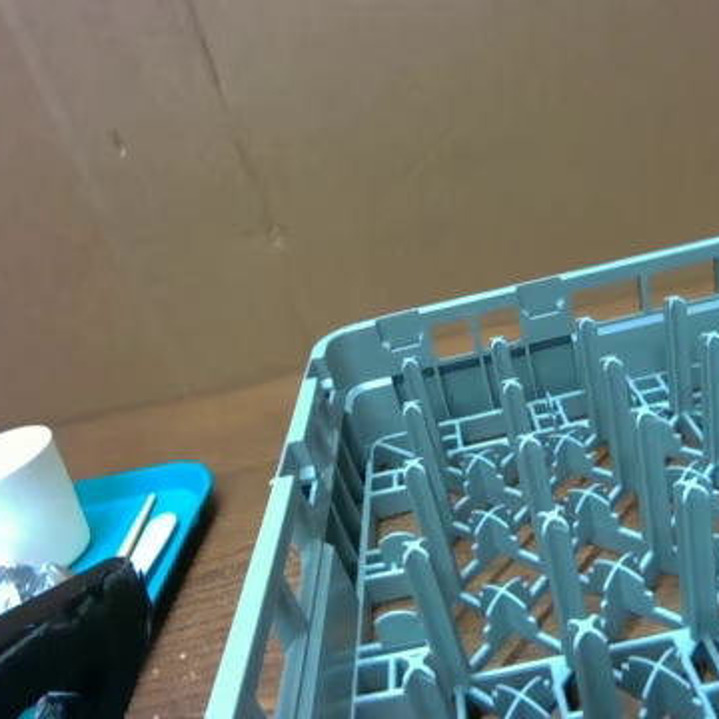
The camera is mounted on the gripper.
TCP lateral offset to the cup @ (4, 500) = Left 271 mm
fingertip plane to the cup @ (4, 500) = 245 mm
